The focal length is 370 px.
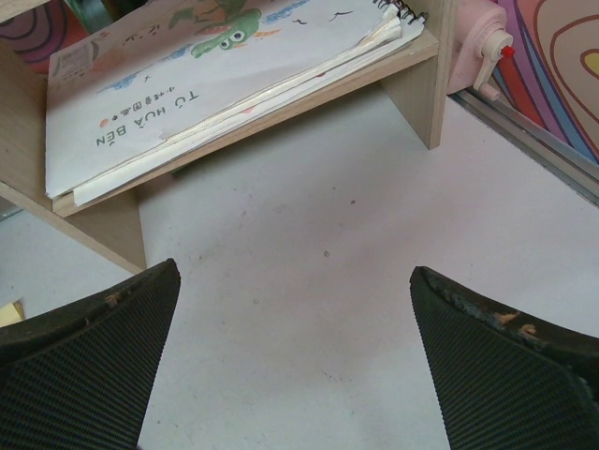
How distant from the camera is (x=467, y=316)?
0.332ft

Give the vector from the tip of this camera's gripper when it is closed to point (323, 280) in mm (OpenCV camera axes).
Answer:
(24, 29, 183)

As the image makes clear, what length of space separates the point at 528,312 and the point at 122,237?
0.36 meters

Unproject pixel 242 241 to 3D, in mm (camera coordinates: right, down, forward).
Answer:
(-55, 12, 370)

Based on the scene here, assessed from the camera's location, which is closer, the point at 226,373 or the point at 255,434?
the point at 255,434

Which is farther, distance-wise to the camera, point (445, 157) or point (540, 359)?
point (445, 157)

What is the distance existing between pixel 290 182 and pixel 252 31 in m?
0.15

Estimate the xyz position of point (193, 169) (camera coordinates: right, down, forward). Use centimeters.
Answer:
(-12.3, -7.0, 43.2)

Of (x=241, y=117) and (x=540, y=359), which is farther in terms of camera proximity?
(x=241, y=117)

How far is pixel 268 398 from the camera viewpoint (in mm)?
295

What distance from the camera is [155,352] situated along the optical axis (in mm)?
126

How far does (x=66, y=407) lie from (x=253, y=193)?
32.6 cm

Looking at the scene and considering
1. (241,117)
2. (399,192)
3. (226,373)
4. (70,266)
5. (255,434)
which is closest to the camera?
(241,117)

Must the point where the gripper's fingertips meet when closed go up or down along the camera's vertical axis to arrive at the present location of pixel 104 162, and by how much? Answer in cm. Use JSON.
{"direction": "up", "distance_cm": 6.5}

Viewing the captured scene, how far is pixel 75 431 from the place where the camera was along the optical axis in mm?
82

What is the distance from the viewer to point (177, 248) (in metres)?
0.38

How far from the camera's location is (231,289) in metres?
0.35

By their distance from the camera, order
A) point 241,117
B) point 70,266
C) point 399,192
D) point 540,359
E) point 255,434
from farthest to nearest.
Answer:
point 70,266 → point 399,192 → point 255,434 → point 241,117 → point 540,359

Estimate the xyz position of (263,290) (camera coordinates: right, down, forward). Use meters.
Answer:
(-0.032, 0.056, 0.340)

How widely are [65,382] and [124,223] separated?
0.32 meters

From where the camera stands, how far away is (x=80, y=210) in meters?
0.28

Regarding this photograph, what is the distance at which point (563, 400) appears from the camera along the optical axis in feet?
0.21

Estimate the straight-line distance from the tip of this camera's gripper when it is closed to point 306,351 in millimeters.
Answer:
178

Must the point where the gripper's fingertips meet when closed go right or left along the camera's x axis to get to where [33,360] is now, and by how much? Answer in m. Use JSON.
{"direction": "left", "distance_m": 0.048}

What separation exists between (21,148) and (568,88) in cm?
47.6

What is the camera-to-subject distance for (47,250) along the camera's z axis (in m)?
0.42

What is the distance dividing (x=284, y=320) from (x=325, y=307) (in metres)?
0.04
